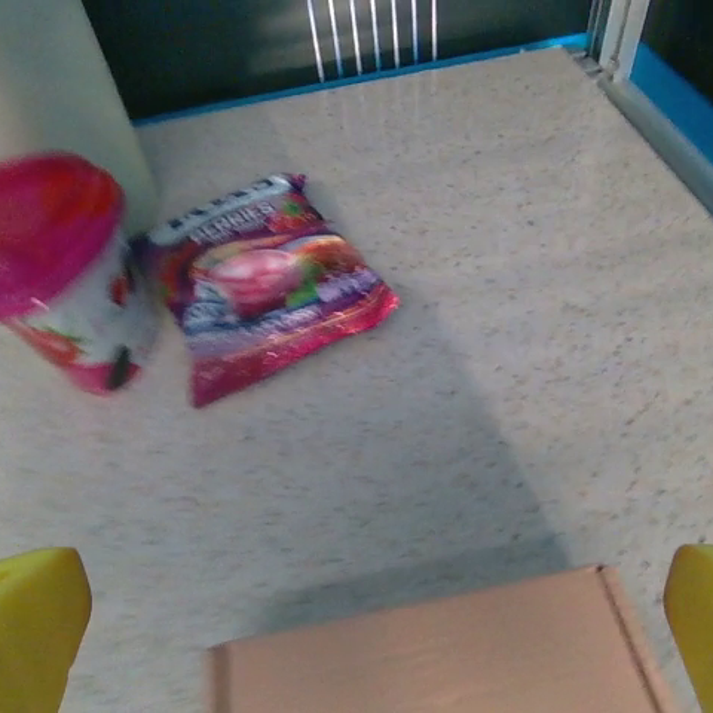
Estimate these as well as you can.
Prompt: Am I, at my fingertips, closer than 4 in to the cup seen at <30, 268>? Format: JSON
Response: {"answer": false}

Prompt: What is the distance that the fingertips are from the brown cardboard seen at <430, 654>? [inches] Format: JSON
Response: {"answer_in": 5.1}

